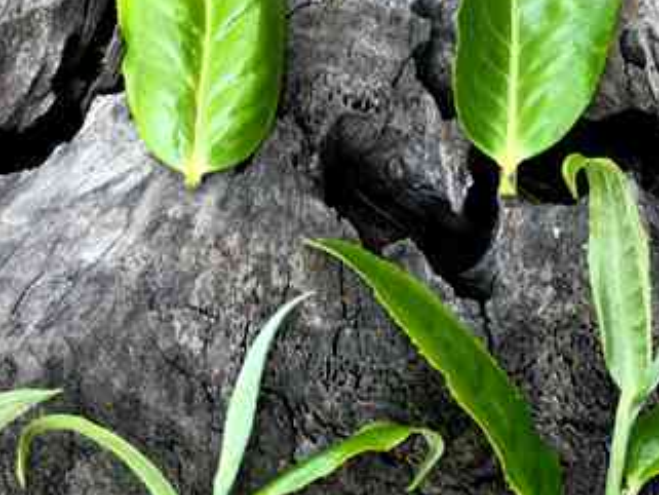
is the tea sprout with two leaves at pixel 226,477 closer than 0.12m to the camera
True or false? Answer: false
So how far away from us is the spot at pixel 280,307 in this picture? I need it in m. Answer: Approximately 0.30m.
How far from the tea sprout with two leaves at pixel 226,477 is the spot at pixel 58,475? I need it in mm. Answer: Around 22mm, point to point.
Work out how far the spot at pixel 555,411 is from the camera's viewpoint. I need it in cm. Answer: Close to 30cm.
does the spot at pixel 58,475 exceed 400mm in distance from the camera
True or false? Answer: false
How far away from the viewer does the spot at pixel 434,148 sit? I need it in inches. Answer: 12in or so.
